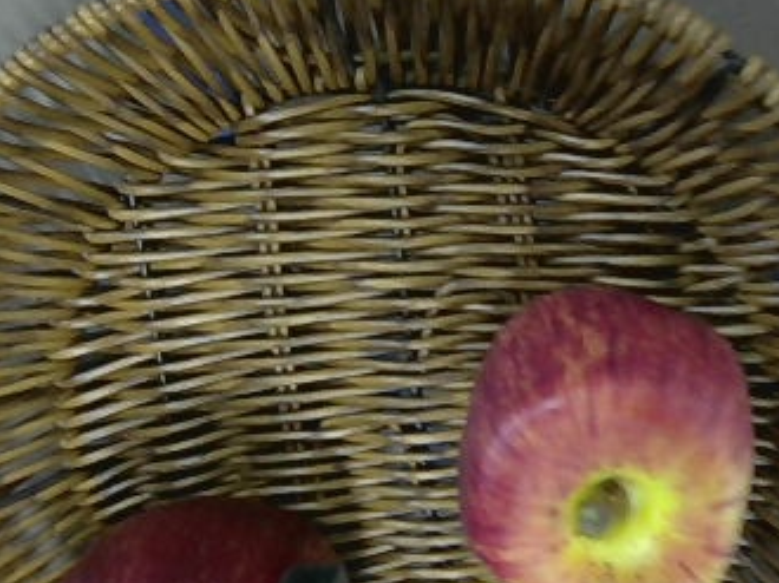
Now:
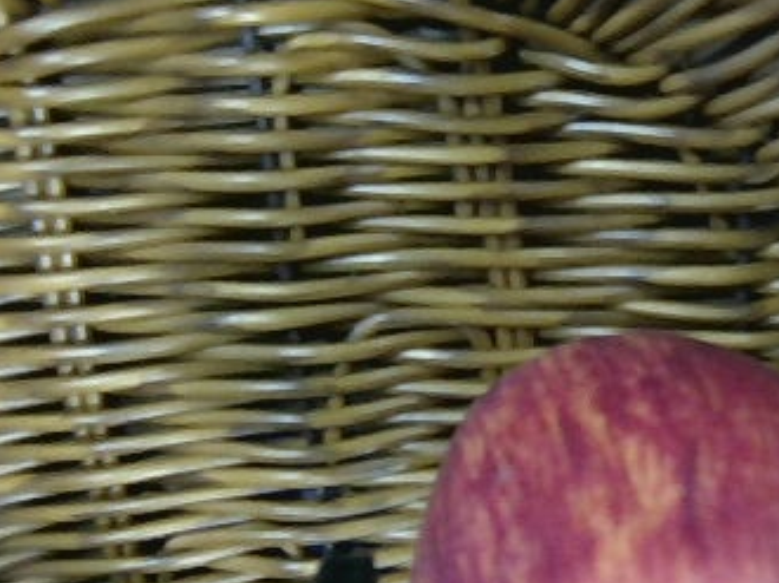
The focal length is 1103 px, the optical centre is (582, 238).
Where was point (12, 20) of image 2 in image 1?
[257, 112]
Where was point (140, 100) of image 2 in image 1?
[323, 156]
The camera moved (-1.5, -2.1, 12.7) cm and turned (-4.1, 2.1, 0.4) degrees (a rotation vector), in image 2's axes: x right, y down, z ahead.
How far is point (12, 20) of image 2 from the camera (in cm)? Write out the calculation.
Same point in image 1: (257, 112)
Lens distortion: small
Without the rotation = (257, 112) rotated by (4.1, -2.1, -0.4) degrees = (208, 32)
Disparity in x = 208 - 12 = 196 px
Pixels from centre = 208 - 582 = -374 px
Depth = (focal length * move right - pixels from centre * move ahead) / disparity = (1103 * (-1.5) - (-374) * 12.7) / 196 = (-1654.5 - (-4749.8)) / 196 = 3095.3 / 196 = 15.8 cm
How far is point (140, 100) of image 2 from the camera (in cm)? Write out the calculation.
Same point in image 1: (323, 156)
Lens distortion: small
Without the rotation = (323, 156) rotated by (4.1, -2.1, -0.4) degrees = (277, 77)
Disparity in x = 277 - 140 = 137 px
Pixels from centre = 277 - 582 = -305 px
Depth = (focal length * move right - pixels from centre * move ahead) / disparity = (1103 * (-1.5) - (-305) * 12.7) / 137 = (-1654.5 - (-3873.5)) / 137 = 2219 / 137 = 16.2 cm
